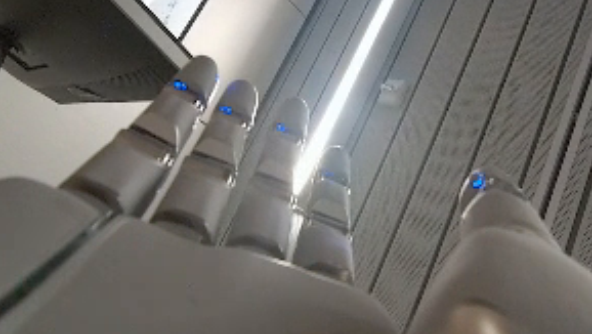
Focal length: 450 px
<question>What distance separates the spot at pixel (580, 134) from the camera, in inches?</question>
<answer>I'd estimate 53.1 inches.</answer>
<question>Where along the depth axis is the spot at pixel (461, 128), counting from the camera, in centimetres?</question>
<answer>I'd say 164.4 centimetres.</answer>
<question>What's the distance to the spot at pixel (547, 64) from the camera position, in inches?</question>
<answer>I'd say 59.7 inches.</answer>
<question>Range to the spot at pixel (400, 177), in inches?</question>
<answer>Roughly 68.7 inches from the viewpoint.</answer>
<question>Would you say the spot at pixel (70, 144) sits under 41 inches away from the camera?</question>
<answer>No</answer>
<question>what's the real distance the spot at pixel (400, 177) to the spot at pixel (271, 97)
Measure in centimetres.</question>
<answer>Best guess: 100.0 centimetres.</answer>
